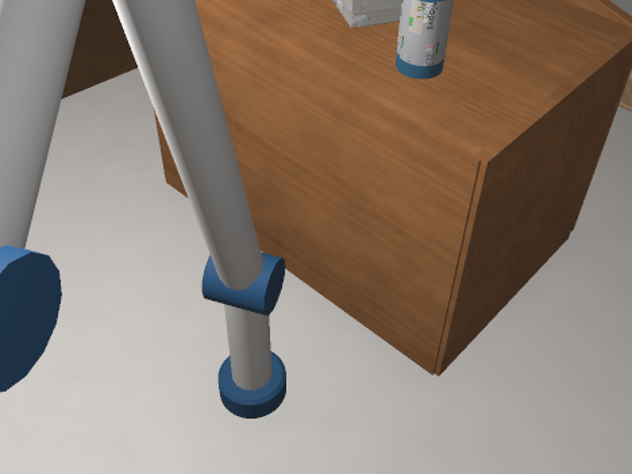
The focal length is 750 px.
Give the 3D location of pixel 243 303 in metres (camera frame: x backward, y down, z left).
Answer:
(-0.680, 0.059, 0.065)

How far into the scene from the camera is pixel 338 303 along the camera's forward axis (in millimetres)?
916

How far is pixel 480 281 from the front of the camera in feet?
2.576

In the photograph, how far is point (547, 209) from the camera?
84.8 centimetres

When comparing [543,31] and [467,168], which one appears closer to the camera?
[467,168]

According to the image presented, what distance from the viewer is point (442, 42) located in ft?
2.242

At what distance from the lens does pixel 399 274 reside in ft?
2.604

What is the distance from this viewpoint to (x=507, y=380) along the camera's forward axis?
2.789 feet

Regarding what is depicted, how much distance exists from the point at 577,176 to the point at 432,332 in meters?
0.264

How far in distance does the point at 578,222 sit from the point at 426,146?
0.463 m

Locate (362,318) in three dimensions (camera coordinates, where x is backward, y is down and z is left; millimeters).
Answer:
(-894, 97, -56)

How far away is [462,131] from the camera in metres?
0.651

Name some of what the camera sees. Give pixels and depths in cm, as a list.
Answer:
- bottle (427,4): 64.9 cm

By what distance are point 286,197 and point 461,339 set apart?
257 mm

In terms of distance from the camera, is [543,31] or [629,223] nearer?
[543,31]

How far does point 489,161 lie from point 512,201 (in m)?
0.120

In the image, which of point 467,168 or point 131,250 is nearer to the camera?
point 467,168

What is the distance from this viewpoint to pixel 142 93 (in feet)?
4.008
